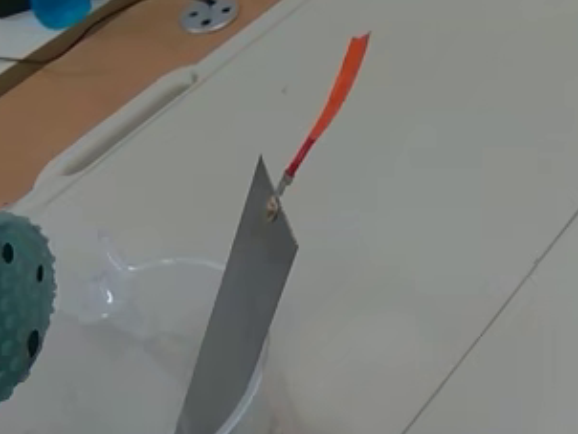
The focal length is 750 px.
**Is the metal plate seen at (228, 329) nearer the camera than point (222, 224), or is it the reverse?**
the metal plate seen at (228, 329)

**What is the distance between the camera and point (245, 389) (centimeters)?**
23.4 cm

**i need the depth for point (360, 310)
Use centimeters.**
34.8 cm

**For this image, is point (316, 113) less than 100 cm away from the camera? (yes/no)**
yes

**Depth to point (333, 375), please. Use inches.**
13.0 in

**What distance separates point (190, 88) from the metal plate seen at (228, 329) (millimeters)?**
275 mm

